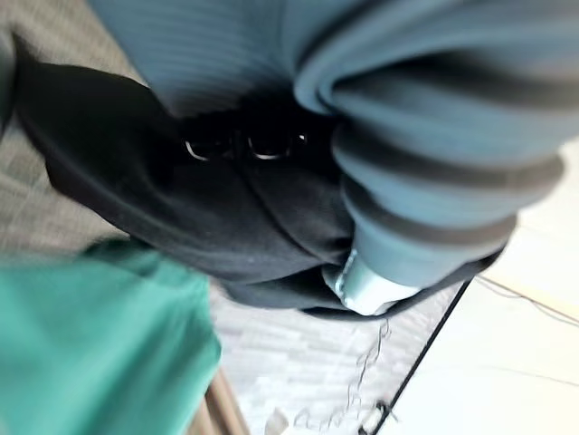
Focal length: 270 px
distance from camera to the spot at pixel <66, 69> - 12.3 centimetres
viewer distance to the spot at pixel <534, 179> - 6.2 centimetres
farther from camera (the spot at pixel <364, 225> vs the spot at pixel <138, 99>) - The spot at pixel <138, 99>
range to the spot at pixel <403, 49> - 5.0 centimetres
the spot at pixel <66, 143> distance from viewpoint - 11.3 centimetres
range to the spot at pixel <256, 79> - 8.2 centimetres
